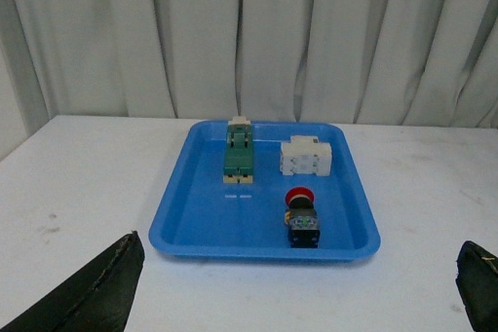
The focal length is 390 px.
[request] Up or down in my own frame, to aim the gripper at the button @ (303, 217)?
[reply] Down.
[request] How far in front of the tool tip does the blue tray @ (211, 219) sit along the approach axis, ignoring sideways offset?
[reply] 32.4cm.
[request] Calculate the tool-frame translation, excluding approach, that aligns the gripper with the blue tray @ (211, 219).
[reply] Left 7.0cm / down 25.9cm.
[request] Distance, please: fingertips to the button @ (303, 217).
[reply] 36.7cm.
